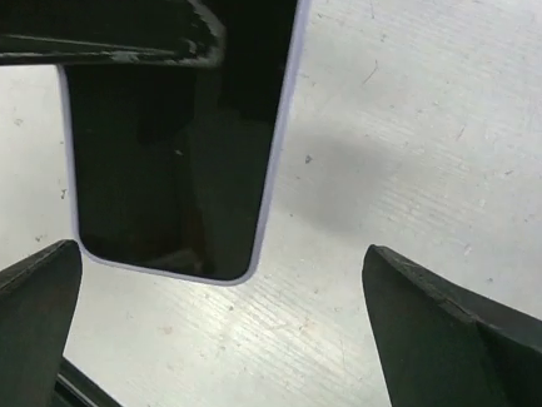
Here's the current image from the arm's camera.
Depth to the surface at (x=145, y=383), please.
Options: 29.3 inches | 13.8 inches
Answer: 13.8 inches
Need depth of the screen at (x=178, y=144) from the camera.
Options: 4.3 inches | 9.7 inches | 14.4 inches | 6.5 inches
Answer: 6.5 inches
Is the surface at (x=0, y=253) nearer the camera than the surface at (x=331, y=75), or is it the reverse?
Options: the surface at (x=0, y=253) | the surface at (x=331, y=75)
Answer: the surface at (x=331, y=75)
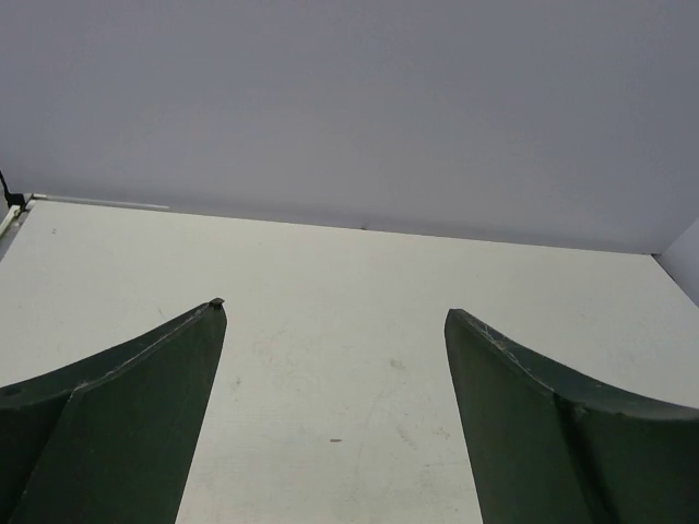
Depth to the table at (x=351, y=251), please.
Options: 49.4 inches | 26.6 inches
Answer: 26.6 inches
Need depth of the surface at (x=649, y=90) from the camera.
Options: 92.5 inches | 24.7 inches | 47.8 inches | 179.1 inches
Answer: 24.7 inches
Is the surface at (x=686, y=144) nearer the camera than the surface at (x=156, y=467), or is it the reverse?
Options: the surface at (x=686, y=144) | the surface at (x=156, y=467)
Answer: the surface at (x=156, y=467)
